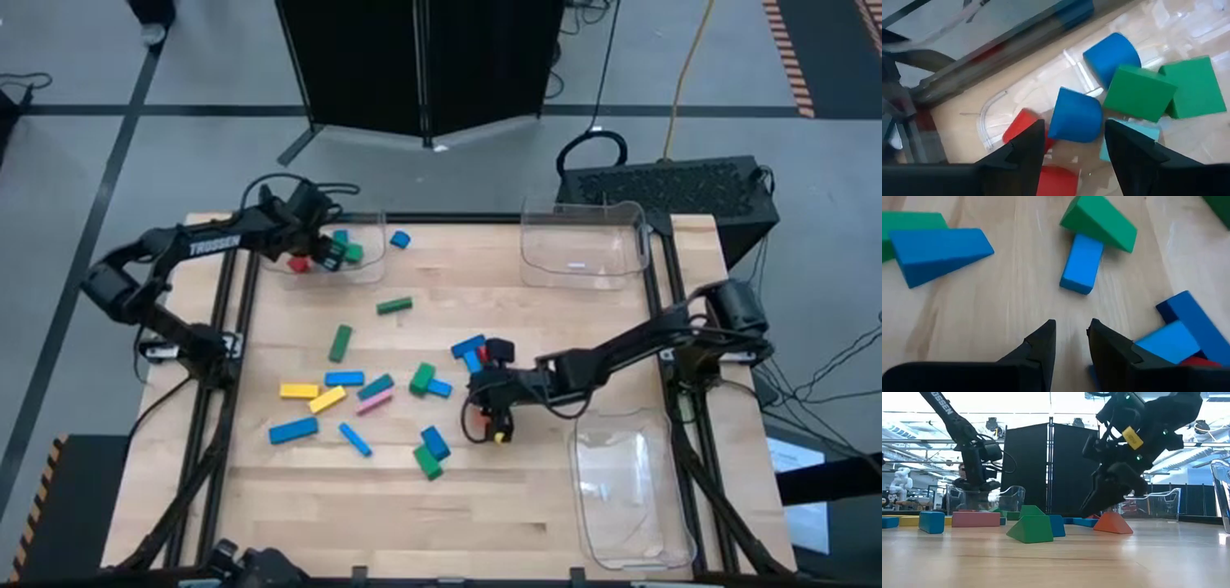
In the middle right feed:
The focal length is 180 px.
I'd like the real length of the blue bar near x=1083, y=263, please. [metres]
0.046 m.
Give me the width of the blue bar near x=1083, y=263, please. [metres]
0.024 m.
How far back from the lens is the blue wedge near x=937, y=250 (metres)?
0.121 m.
